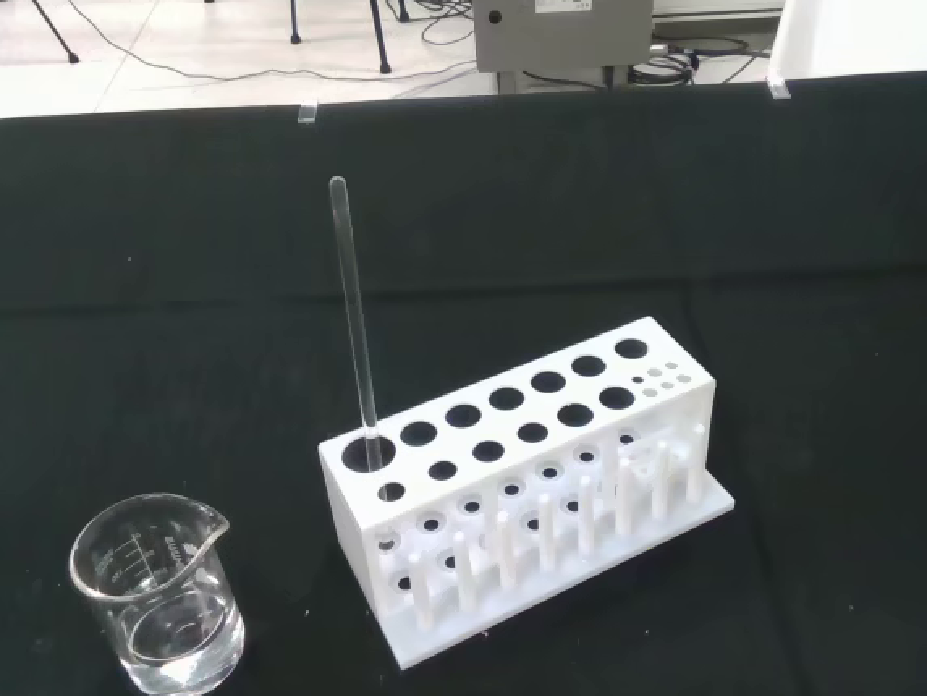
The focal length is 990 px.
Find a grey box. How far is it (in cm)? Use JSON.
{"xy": [562, 2], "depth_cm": 224.2}
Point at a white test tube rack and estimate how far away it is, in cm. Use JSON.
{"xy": [533, 484], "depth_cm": 57.7}
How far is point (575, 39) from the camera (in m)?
2.303
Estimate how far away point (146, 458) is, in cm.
68.1
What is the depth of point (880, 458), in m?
0.663
